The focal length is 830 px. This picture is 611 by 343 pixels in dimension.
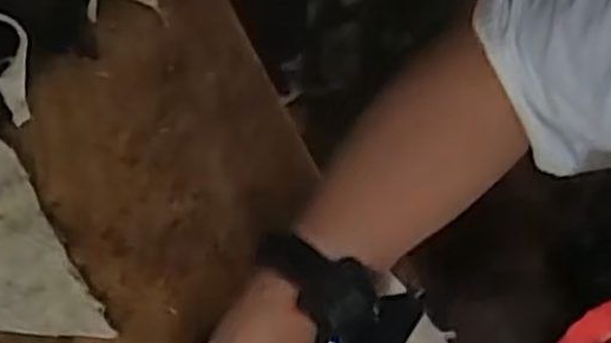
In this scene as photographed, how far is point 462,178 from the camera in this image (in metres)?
0.435

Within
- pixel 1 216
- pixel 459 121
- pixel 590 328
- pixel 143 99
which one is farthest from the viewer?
pixel 143 99

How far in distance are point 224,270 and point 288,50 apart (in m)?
1.305

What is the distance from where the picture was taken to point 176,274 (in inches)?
21.95

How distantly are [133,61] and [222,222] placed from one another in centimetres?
17.8

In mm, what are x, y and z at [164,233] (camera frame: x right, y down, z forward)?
(-101, 45, 583)

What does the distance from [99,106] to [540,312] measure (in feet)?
4.029

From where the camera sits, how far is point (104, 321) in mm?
532

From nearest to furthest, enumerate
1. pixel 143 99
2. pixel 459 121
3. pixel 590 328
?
1. pixel 590 328
2. pixel 459 121
3. pixel 143 99

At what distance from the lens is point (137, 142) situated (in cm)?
63.2

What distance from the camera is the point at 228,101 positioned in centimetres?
65.6

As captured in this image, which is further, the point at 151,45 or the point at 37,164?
the point at 151,45

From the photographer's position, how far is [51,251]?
562mm

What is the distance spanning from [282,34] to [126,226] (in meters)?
1.264

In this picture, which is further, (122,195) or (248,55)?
(248,55)

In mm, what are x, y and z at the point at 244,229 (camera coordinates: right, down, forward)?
(-43, 41, 579)

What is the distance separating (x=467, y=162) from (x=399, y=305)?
0.089 metres

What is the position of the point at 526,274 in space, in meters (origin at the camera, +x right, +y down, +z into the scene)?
(0.421, 0.197, 1.599)

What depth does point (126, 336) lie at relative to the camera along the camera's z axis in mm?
528

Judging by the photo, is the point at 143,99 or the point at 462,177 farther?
the point at 143,99

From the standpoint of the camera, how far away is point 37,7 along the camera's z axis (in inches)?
26.61

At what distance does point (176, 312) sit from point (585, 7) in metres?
0.308

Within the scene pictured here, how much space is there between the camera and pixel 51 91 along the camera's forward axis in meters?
0.657
